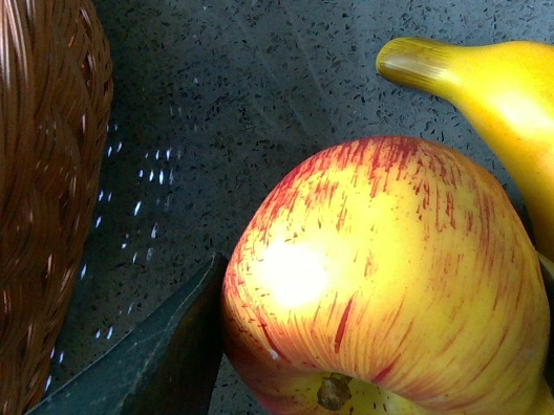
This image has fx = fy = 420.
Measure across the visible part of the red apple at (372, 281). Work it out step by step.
Physical span ≈ 5.8 cm
Edges: (225, 281), (541, 281)
Apparent span = 541 - 225 = 316 px
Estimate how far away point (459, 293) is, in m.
0.07
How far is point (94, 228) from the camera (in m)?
0.16
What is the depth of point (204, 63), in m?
0.17
